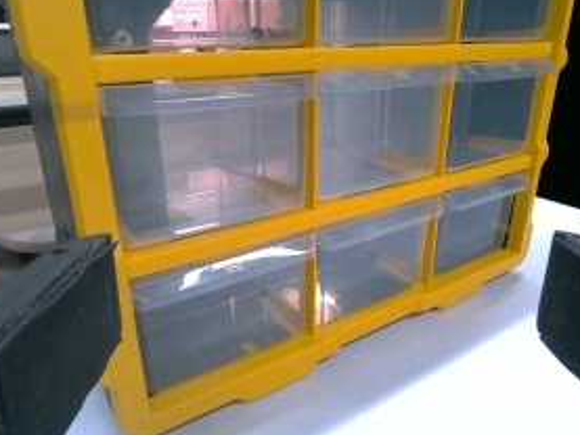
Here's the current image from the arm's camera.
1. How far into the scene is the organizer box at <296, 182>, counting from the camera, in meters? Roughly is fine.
It's 0.28 m away.
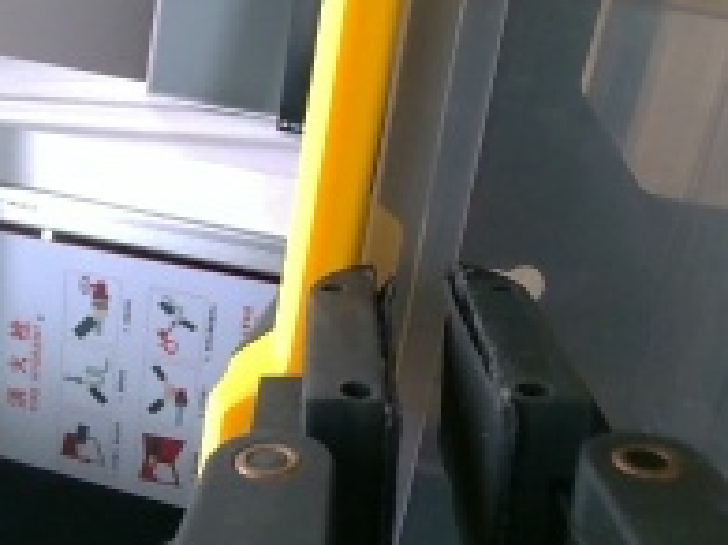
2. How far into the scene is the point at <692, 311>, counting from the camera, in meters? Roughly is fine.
It's 0.11 m away.
